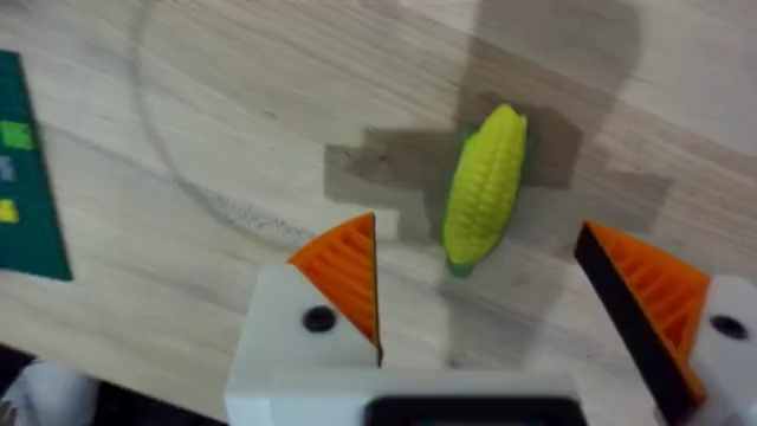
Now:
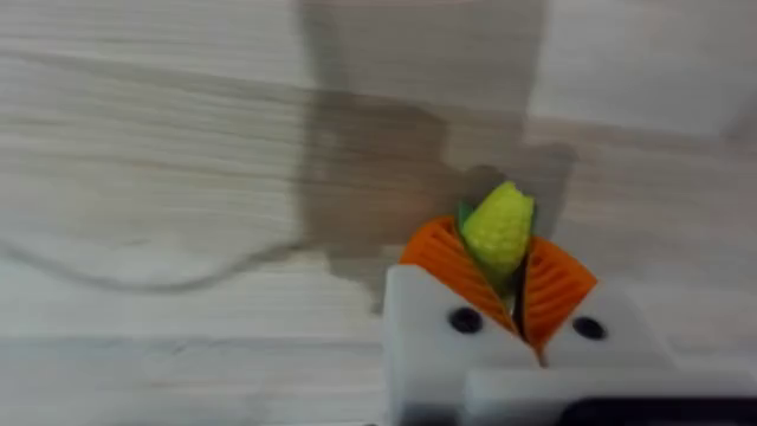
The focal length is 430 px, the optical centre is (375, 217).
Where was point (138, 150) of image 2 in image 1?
[301, 39]
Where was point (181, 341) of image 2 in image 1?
[262, 217]
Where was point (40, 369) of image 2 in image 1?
[149, 206]
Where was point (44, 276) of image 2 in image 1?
[191, 122]
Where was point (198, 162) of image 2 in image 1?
[338, 60]
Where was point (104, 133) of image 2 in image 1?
[284, 18]
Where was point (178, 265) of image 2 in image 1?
[288, 145]
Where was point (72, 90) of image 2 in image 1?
out of view
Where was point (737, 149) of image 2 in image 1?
out of view
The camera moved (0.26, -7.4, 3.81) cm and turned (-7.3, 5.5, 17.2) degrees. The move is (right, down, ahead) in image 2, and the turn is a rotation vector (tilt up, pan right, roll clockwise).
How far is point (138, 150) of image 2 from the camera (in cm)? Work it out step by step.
Same point in image 1: (301, 39)
Lens distortion: small
With the camera's turn undone = (301, 39) rotated by (7.3, -5.5, -17.2) degrees = (189, 5)
Shift in y = 5 - 150 = -145 px
Pixels from centre = 5 - 217 = -212 px
Depth = (focal length · move down - pixels from centre · move ahead) / shift = (430 · (-7.4) - (-212) · 3.81) / (-145) = (-3182 - (-807.72)) / (-145) = -2374.28 / (-145) = 16.4 cm
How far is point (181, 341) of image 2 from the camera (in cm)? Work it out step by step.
Same point in image 1: (262, 217)
Lens distortion: small
With the camera's turn undone = (262, 217) rotated by (7.3, -5.5, -17.2) degrees = (214, 203)
Shift in y = 203 - 341 = -138 px
Pixels from centre = 203 - 217 = -14 px
Depth = (focal length · move down - pixels from centre · move ahead) / shift = (430 · (-7.4) - (-14) · 3.81) / (-138) = (-3182 - (-53.34)) / (-138) = -3128.66 / (-138) = 22.7 cm
